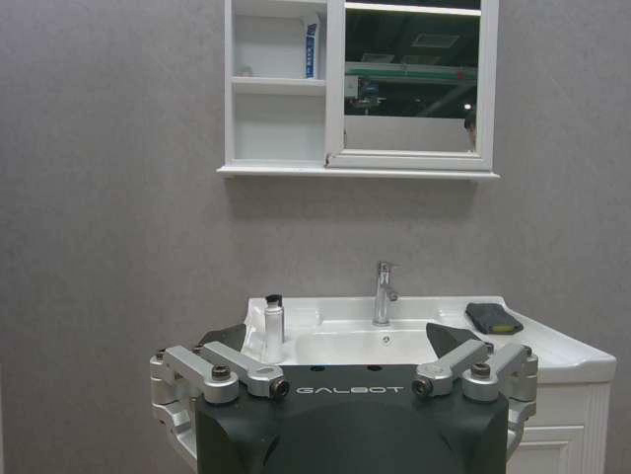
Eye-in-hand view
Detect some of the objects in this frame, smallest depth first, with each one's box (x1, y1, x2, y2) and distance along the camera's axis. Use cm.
1. white bathroom vanity: [242, 297, 616, 474]; 78.8 cm
2. white mirror cabinet: [218, 0, 499, 181]; 103.3 cm
3. toothpaste tube: [302, 14, 320, 79]; 105.4 cm
4. white sink: [242, 296, 616, 383]; 106.0 cm
5. dark gray folded cloth: [466, 303, 524, 335]; 106.1 cm
6. chrome faucet: [373, 262, 398, 326]; 108.6 cm

